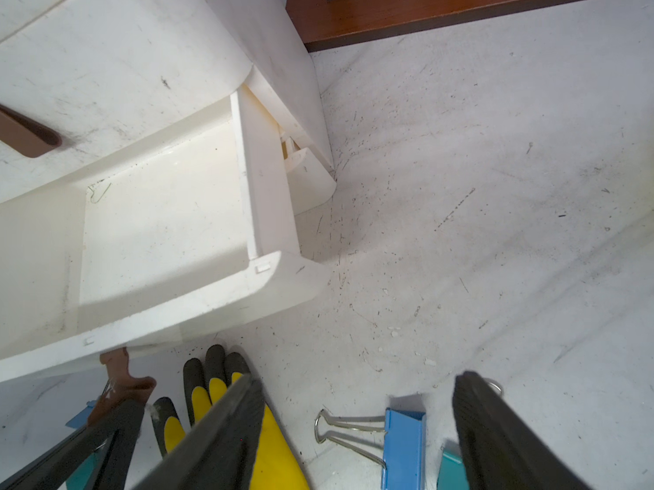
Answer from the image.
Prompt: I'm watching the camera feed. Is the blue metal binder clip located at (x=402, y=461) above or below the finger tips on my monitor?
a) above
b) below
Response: b

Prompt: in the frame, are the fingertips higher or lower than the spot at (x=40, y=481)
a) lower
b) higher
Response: b

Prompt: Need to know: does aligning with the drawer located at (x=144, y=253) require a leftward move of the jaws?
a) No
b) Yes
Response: b

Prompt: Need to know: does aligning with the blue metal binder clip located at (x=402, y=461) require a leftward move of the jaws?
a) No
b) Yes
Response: a

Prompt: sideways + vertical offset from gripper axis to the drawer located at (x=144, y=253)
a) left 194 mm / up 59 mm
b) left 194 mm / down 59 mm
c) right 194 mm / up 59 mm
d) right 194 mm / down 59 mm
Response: b

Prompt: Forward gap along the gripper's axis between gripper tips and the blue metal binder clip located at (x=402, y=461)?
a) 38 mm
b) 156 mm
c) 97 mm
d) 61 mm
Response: d

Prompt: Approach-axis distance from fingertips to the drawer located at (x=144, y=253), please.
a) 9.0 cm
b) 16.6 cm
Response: b

